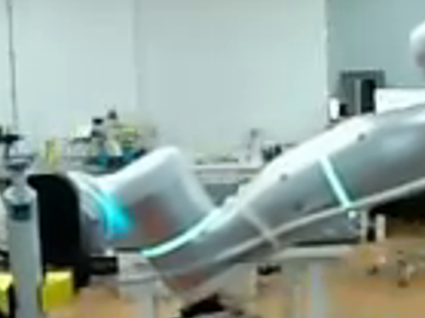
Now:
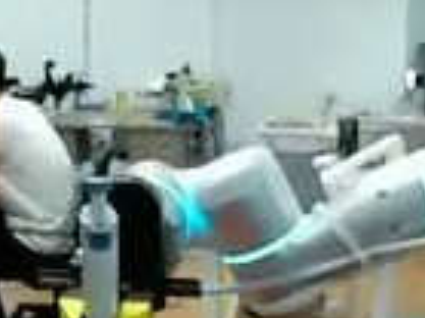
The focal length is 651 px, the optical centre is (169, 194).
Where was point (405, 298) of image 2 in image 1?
[341, 316]
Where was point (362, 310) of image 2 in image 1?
out of view
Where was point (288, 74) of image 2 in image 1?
[213, 115]
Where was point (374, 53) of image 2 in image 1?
[296, 86]
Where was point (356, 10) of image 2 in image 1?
[276, 45]
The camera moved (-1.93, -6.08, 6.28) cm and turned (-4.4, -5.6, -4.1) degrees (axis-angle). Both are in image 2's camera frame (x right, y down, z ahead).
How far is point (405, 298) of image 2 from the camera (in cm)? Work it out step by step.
Same point in image 1: (341, 316)
Lens distortion: too large to triangulate
Depth ≈ 313.6 cm
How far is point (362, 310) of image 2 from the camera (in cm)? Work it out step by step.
Same point in image 1: out of view, so can't triangulate
Depth ≈ 295.5 cm
